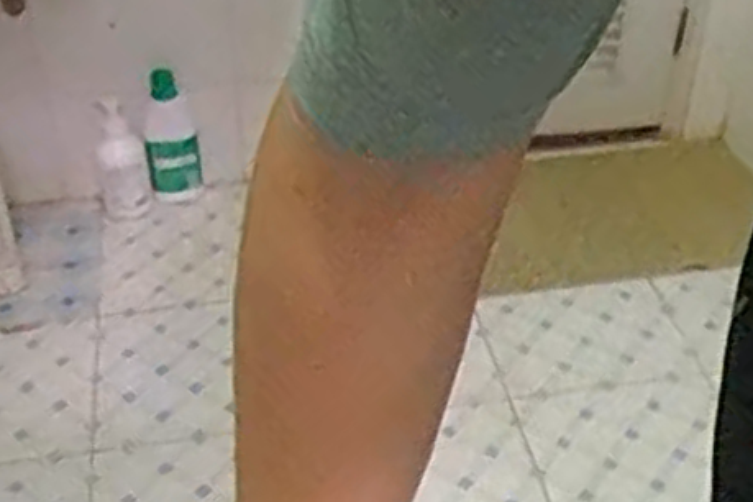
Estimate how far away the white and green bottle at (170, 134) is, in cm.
188.8
